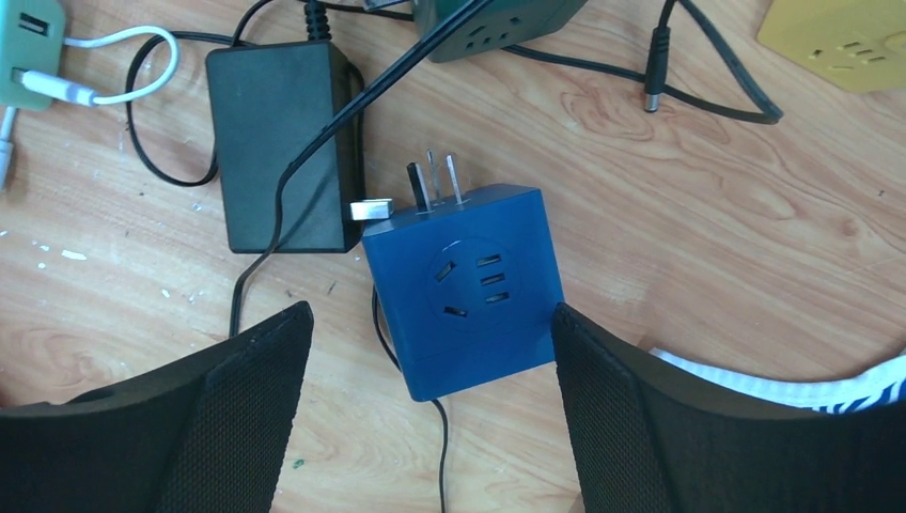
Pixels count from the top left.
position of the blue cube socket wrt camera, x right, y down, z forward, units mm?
4, 1, 145
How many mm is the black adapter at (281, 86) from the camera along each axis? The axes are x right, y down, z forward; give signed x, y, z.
-57, -57, 155
